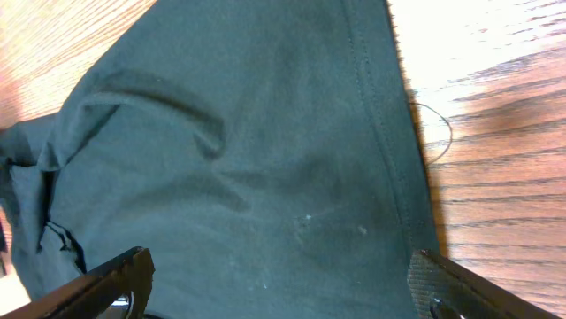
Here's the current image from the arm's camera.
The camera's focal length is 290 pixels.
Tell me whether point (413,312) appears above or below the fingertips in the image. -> below
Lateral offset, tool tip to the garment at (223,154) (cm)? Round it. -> 4 cm left
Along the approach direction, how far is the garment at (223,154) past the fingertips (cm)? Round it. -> about 11 cm
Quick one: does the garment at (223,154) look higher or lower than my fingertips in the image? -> higher
